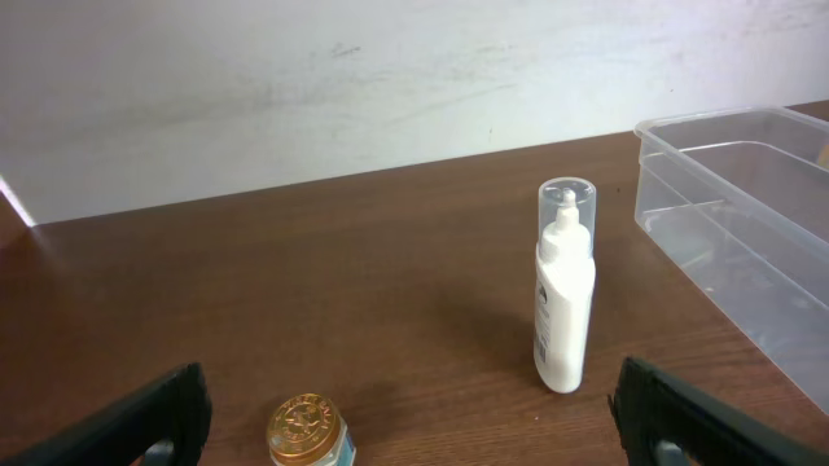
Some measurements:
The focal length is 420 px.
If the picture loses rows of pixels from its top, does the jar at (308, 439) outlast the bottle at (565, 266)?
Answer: yes
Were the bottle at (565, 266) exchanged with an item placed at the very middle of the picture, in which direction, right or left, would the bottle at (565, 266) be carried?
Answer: left
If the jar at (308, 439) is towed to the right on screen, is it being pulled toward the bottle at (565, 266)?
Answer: yes
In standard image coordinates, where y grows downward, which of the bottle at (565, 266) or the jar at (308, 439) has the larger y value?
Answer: the jar
